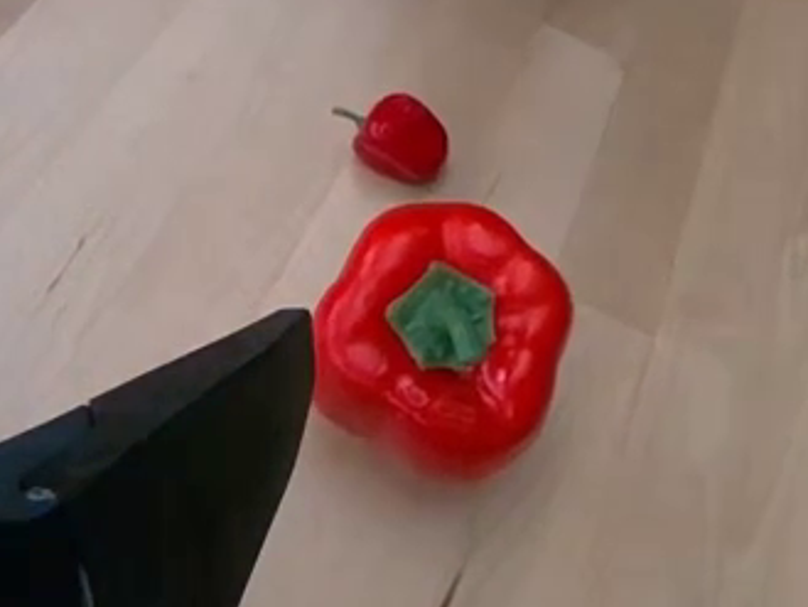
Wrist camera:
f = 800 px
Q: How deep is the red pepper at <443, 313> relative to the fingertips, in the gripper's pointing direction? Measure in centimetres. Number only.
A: 9.7
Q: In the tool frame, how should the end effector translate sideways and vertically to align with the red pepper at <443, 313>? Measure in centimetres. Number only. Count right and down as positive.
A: (-2.8, 4.1)
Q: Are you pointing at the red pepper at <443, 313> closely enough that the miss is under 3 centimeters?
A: no
